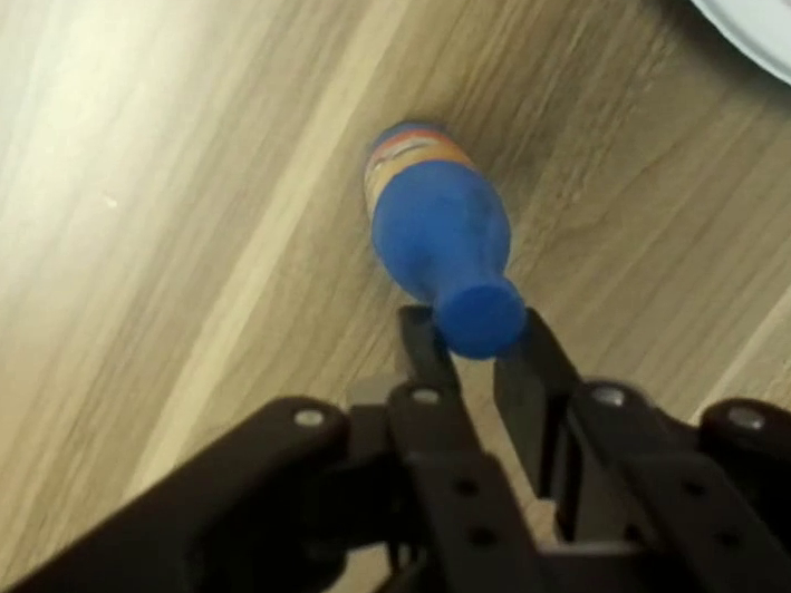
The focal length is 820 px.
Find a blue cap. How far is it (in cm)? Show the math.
Position in the image: (479, 319)
Edge pixels: (439, 330), (525, 310)
Size in the image = √((525 − 439)² + (330 − 310)²) = 88 px
True size ≈ 1.6 cm
Depth = focal length × true size ÷ size in the image = 820 × 1.6 ÷ 88 = 14.9 cm
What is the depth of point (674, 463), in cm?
10.2
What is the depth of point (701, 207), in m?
0.257
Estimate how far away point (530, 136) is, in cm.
25.1
